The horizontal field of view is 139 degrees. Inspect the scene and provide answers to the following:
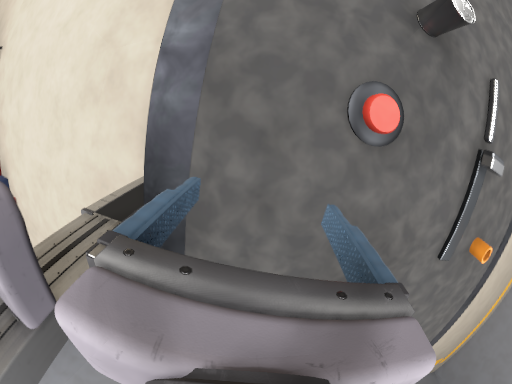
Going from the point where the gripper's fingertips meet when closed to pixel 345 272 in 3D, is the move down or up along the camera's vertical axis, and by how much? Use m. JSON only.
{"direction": "down", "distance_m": 0.047}

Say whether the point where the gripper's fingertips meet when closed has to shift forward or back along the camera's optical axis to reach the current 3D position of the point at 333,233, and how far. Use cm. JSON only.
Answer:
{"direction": "back", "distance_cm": 3.4}

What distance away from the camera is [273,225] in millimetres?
307

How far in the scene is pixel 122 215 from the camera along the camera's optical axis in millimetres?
501

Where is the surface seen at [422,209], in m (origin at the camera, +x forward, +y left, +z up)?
(0.284, -0.288, -0.030)

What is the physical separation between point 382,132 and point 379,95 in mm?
48

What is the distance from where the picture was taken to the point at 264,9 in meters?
0.207

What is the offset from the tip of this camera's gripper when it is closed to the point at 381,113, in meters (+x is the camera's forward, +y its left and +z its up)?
(0.013, -0.152, 0.109)

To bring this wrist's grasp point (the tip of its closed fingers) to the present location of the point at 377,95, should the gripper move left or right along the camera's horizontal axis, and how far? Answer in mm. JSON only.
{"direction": "right", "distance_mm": 146}

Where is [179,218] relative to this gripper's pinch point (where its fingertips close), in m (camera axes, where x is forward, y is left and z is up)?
(-0.051, 0.067, -0.011)

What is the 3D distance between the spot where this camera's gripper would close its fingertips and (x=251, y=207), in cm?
9.3

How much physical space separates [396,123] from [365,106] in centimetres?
4.9

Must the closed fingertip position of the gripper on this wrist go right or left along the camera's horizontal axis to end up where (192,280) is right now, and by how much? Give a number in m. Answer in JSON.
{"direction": "left", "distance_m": 0.028}

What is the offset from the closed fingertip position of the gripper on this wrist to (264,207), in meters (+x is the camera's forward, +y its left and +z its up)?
(0.091, -0.005, -0.012)

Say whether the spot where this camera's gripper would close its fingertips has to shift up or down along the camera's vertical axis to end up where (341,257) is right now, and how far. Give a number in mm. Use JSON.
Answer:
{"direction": "down", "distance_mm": 40}

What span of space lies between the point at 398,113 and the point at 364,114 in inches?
1.95

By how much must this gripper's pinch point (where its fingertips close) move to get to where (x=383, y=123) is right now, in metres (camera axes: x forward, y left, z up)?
(0.017, -0.156, 0.097)

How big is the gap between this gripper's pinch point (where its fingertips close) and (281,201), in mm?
91

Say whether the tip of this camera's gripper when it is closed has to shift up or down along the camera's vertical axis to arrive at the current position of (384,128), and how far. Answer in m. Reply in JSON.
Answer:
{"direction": "up", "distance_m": 0.091}

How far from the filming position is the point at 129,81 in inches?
40.49
